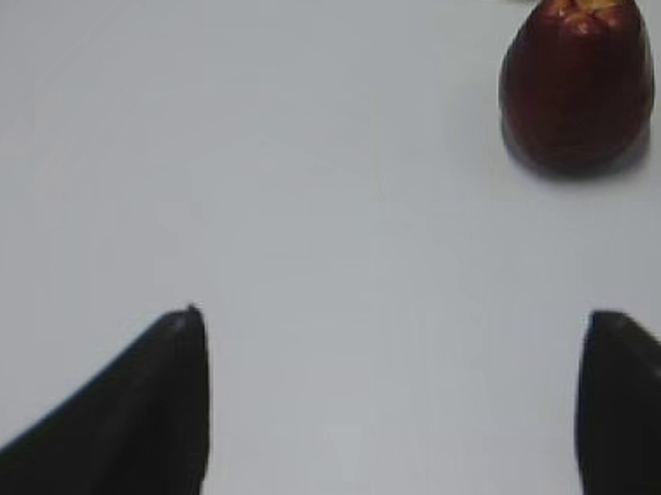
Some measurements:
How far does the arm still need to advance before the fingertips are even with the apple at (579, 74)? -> 26.3cm.
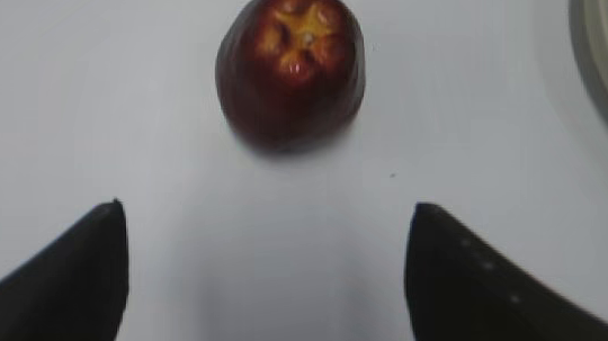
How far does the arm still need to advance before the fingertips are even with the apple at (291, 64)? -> 10.7cm.
